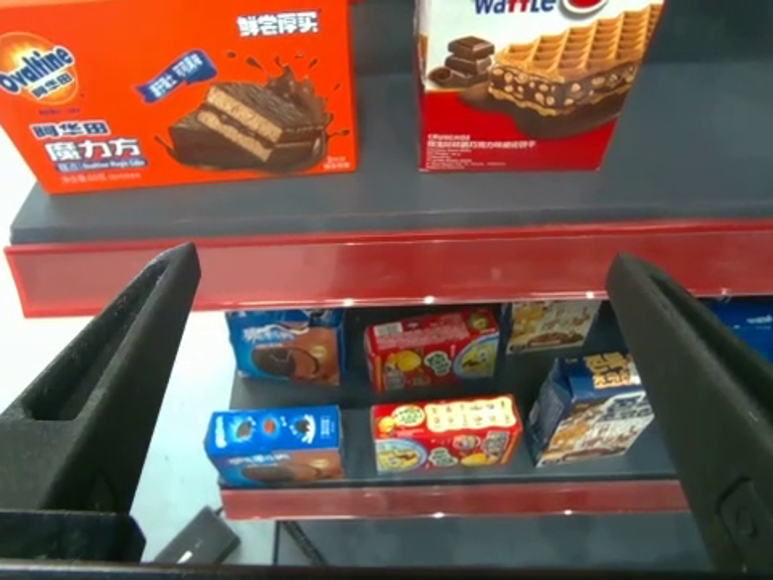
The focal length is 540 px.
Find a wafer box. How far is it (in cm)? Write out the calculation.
Pixel: (527, 62)
Edges: (419, 85), (632, 85)
Span in the image = 632 - 419 = 213 px
Real span ≈ 9.4 cm
Distance = focal length * real span / span in the image = 540 * 9.4 / 213 = 23.8 cm
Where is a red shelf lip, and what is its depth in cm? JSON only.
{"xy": [648, 497], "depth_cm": 53.1}
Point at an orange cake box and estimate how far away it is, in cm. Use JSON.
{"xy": [158, 91], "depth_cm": 23.2}
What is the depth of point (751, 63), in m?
0.337
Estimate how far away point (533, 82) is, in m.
0.234
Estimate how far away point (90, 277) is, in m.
0.262
